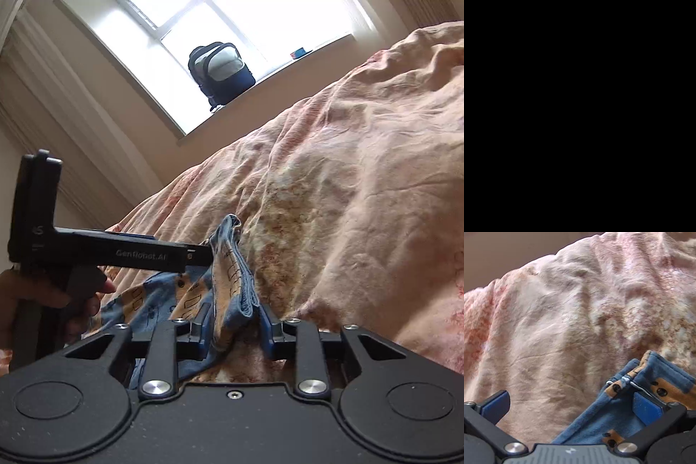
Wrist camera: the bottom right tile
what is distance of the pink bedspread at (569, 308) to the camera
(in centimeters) About 21 cm
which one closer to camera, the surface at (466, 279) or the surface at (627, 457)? The surface at (627, 457)
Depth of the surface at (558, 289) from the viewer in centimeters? About 24 cm
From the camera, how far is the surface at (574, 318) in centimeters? About 20 cm
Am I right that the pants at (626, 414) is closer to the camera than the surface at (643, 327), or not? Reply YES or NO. YES
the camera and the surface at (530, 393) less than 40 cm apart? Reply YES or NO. YES
